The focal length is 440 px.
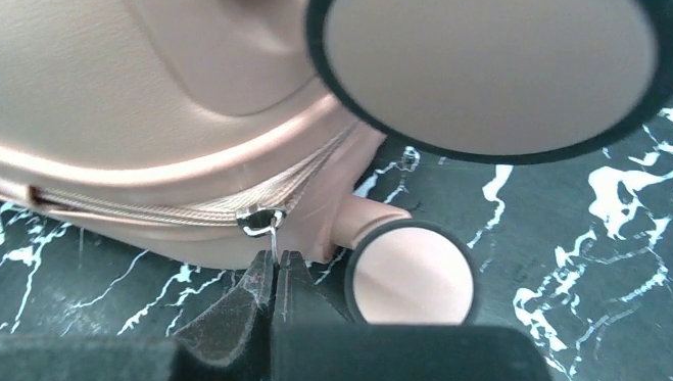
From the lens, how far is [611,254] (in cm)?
22.6

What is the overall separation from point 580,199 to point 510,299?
6.7cm

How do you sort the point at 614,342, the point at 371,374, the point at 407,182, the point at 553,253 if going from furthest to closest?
the point at 407,182 → the point at 553,253 → the point at 614,342 → the point at 371,374

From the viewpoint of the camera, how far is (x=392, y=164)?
0.260 meters

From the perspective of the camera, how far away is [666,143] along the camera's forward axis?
0.817 feet

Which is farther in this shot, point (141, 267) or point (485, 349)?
point (141, 267)

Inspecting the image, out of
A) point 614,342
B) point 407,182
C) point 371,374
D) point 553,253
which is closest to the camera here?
point 371,374

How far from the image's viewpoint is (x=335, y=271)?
0.764ft

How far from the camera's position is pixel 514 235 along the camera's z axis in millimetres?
235

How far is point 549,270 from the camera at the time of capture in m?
0.225

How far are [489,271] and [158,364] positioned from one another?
0.215 metres

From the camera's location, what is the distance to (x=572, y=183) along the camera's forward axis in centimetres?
24.4

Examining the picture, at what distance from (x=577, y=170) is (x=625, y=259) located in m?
0.052

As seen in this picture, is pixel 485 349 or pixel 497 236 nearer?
pixel 485 349

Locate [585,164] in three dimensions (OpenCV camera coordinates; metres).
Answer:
(0.133, -0.013, 0.248)

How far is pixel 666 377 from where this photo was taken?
201 millimetres

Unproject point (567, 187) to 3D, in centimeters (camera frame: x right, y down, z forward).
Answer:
(12.2, -0.1, 24.4)

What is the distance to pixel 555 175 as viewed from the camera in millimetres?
247

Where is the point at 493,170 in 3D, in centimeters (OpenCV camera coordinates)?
(8.6, -1.1, 25.2)

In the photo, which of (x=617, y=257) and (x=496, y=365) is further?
(x=617, y=257)

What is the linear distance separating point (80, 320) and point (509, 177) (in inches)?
9.92

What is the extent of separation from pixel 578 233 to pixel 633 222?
0.090 ft

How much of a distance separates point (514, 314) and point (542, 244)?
0.040 metres
